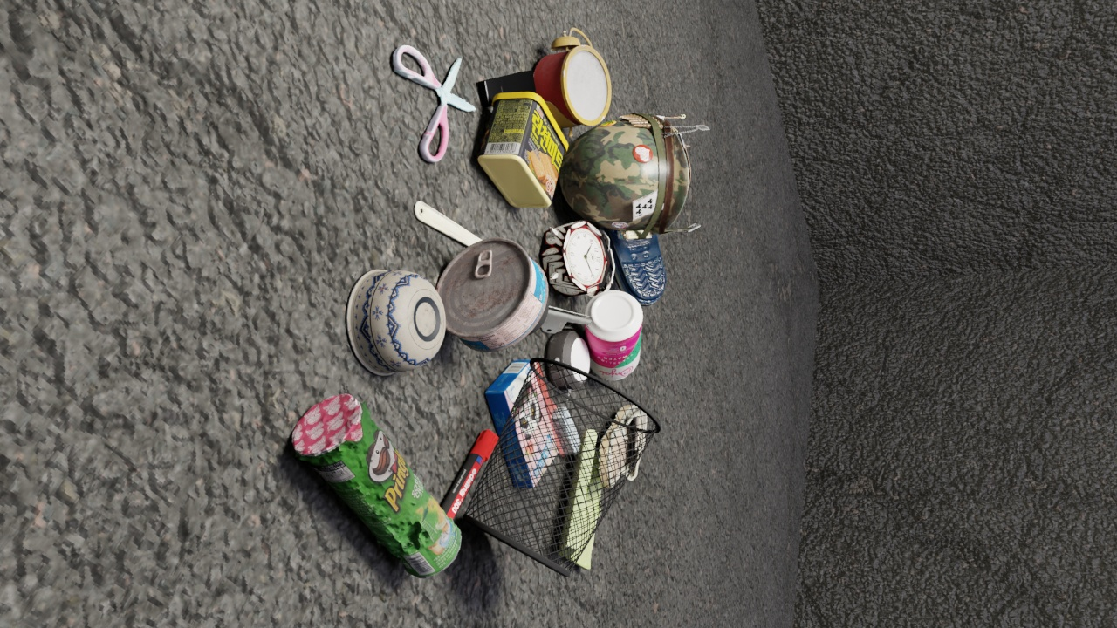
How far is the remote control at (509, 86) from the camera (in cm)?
112.9
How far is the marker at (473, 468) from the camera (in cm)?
96.8
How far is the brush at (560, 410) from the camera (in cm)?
118.2
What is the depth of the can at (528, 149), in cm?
108.4
